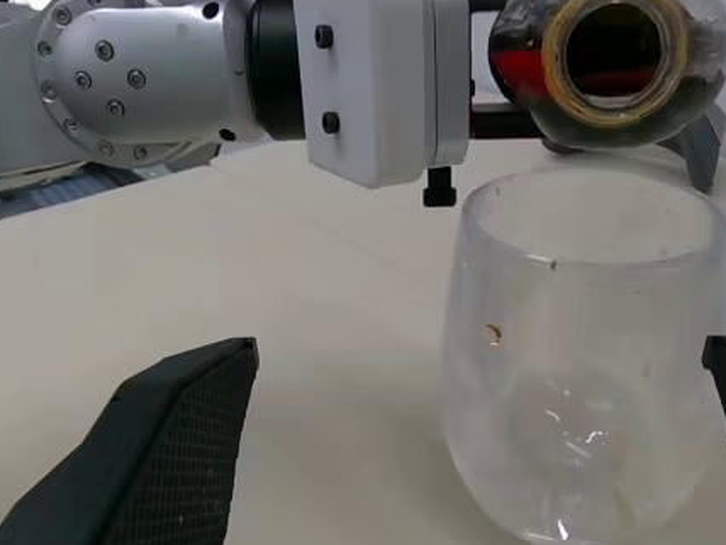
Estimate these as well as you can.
When the point at (401, 522) and the point at (104, 484) are compared by distance to the camera, the closer is the point at (104, 484).
distance from the point at (170, 408) to the point at (267, 84) is roughly six inches
Along the camera's viewing axis, the point at (404, 542) is eleven inches out.
The scene depth at the point at (195, 525) is three inches.
Given the point at (267, 84) and the point at (170, 408), the farther one from the lens is the point at (267, 84).
The vector from the point at (406, 44) to the point at (104, 484) has a length of five inches.
From the lens, the point at (406, 44) is about six inches away.
